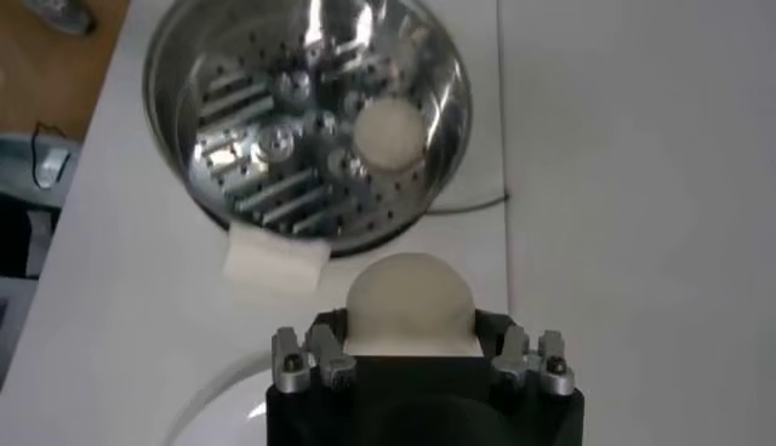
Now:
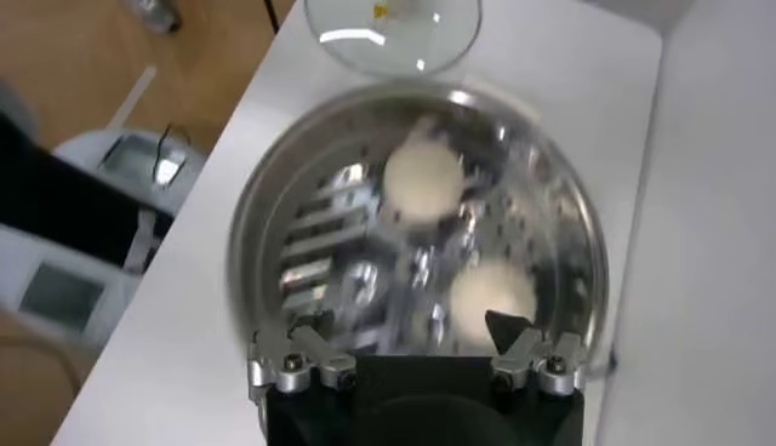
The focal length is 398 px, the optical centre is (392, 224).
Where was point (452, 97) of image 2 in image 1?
out of view
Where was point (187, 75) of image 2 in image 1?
[43, 75]
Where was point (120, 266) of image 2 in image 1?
[22, 277]
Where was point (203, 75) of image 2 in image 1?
[63, 72]
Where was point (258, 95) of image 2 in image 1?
[137, 34]
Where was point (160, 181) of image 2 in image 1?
[44, 182]
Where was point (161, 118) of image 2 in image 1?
[24, 125]
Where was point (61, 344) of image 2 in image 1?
out of view
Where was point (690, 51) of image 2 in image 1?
out of view
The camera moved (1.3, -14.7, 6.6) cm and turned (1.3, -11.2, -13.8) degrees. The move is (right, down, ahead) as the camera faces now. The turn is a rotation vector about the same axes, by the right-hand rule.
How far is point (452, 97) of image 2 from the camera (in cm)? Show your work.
Match in image 1: out of view, so can't triangulate
Estimated depth ≈ 35.2 cm
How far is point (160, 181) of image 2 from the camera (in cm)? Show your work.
Match in image 1: (44, 182)
Lens distortion: small
Without the rotation = (44, 182) rotated by (-1.3, 11.2, 13.8) degrees = (178, 133)
Shift in y = 133 - 181 = -48 px
Pixels from centre = 133 - 224 = -91 px
Depth = (focal length × move down - pixels from centre × move ahead) / shift = (398 × (-14.7) - (-91) × 6.6) / (-48) = (-5850.6 - (-600.6)) / (-48) = -5250 / (-48) = 109.4 cm
